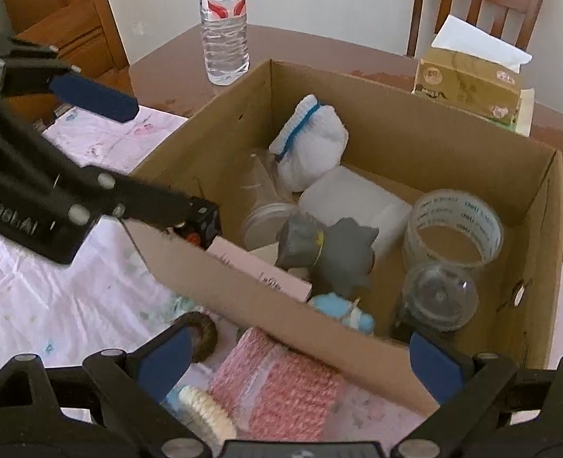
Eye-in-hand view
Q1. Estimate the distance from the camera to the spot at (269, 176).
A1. 0.398 m.

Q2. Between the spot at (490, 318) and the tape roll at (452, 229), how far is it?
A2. 0.094 m.

